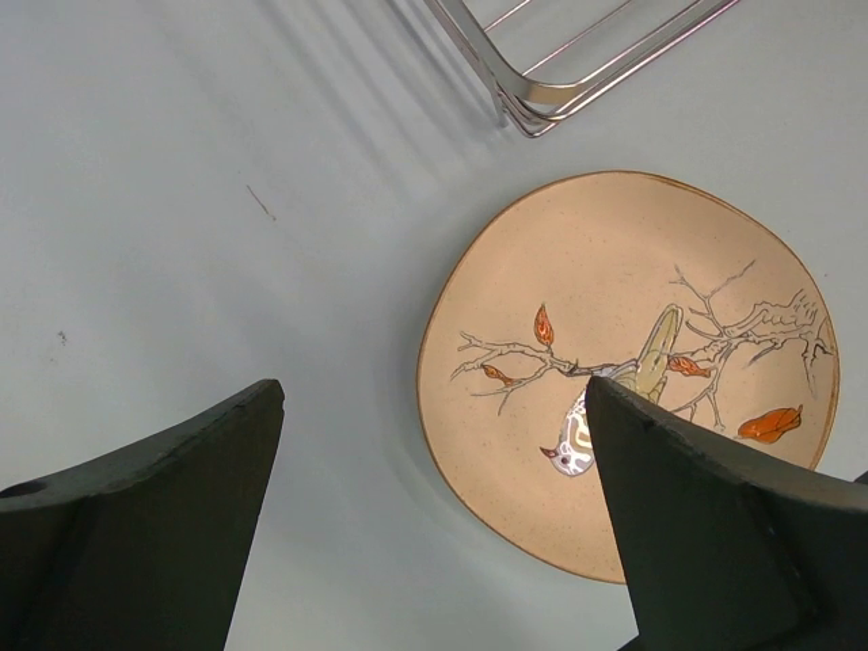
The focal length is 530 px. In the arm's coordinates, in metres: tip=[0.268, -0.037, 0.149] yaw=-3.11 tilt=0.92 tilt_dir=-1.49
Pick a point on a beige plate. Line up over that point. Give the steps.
Beige plate: pixel (628, 277)
Going straight down, the gripper lands at: (453, 372)
Error right in the picture ~ 0.093 m
Error up in the picture ~ 0.048 m
Picture right, in the arm's axes = (cos(yaw), sin(yaw)) = (cos(-3.11), sin(-3.11)) = (-1.000, -0.032)
Picture up, in the arm's axes = (-sin(yaw), cos(yaw)) = (0.032, -1.000)
Move = error right * picture right + error up * picture up = 0.093 * (-1.000, -0.032) + 0.048 * (0.032, -1.000) = (-0.091, -0.051) m
Target = tip + move = (0.268, -0.037) + (-0.091, -0.051) = (0.177, -0.088) m
Length of the move = sqrt((-0.091)**2 + (-0.051)**2) = 0.104 m
Lined up before the move (within 0.02 m)? 0.104 >= 0.02, so no
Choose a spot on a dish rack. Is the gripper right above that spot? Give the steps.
Dish rack: pixel (535, 95)
Going straight down, the gripper lands at: (453, 372)
Error right in the picture ~ 0.035 m
Error up in the picture ~ 0.103 m
Picture right, in the arm's axes = (cos(yaw), sin(yaw)) = (cos(-3.11), sin(-3.11)) = (-1.000, -0.032)
Picture up, in the arm's axes = (-sin(yaw), cos(yaw)) = (0.032, -1.000)
Move = error right * picture right + error up * picture up = 0.035 * (-1.000, -0.032) + 0.103 * (0.032, -1.000) = (-0.032, -0.104) m
Target = tip + move = (0.268, -0.037) + (-0.032, -0.104) = (0.236, -0.141) m
Length of the move = sqrt((-0.032)**2 + (-0.104)**2) = 0.109 m
Lined up (within 0.02 m)? 0.109 >= 0.02, so no
